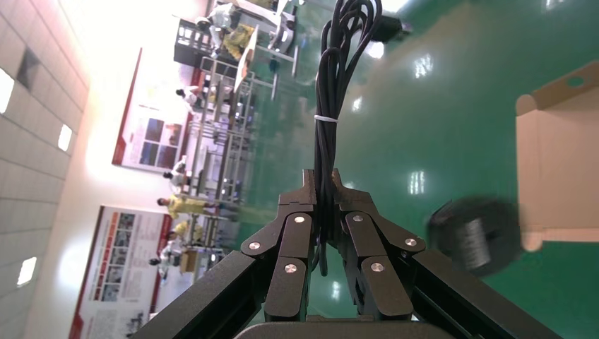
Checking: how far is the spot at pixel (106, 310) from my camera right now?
Estimated at 497.9 cm.
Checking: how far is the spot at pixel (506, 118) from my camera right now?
Estimated at 64.0 cm.
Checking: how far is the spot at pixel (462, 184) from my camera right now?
Estimated at 72.0 cm.
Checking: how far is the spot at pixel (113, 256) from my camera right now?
Estimated at 503.4 cm.
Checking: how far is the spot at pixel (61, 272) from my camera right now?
Estimated at 495.0 cm.
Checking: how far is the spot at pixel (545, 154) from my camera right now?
Estimated at 51.9 cm.
